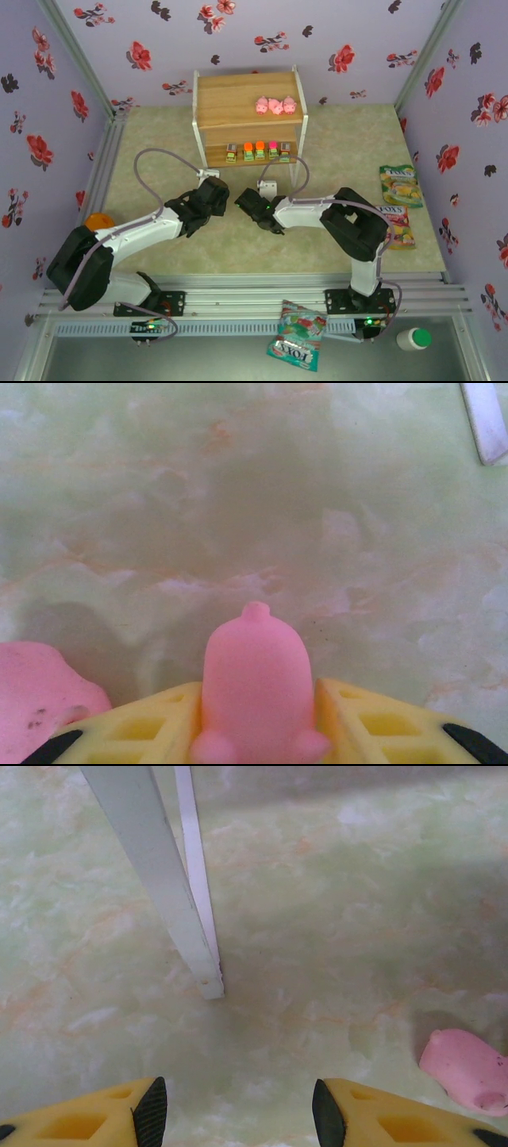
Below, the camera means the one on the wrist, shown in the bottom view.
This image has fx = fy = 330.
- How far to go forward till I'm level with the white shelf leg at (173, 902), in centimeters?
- 2.5 centimeters
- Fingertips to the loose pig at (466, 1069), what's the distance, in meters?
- 0.125 meters
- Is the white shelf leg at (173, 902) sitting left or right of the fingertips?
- left
